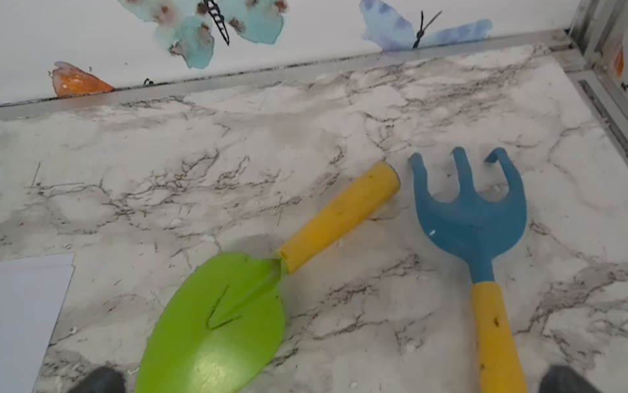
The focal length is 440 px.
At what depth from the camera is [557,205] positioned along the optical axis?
0.306 metres

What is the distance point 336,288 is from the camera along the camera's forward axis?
0.942 feet

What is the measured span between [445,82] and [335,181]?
13.8 cm

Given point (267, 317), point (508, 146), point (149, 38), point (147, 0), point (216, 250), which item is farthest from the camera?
point (149, 38)

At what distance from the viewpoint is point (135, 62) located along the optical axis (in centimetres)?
42.3

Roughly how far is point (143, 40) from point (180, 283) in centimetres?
23.2

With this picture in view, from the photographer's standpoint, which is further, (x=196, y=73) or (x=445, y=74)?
(x=196, y=73)

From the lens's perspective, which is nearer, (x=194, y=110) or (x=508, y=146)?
(x=508, y=146)

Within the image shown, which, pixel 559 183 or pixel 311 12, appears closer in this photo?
pixel 559 183

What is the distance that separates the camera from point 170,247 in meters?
0.313

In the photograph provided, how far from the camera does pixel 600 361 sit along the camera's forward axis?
25.5cm

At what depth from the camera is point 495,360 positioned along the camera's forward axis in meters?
0.237

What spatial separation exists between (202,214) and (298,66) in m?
0.165

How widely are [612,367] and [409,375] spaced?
0.370 ft

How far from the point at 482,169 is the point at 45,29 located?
0.393m

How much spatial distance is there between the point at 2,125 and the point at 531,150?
44.7 cm

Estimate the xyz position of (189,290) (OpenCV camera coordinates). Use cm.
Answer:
(-7.5, 5.1, 27.4)

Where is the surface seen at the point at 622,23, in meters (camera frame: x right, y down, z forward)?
(0.306, -0.160, 0.414)

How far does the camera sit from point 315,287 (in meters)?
0.289

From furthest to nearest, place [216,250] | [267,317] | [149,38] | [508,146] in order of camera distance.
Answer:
1. [149,38]
2. [508,146]
3. [216,250]
4. [267,317]

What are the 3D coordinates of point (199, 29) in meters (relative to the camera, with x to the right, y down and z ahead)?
(-0.108, -0.149, 0.404)

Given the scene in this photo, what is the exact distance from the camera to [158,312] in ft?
0.950

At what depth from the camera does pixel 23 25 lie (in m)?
0.380
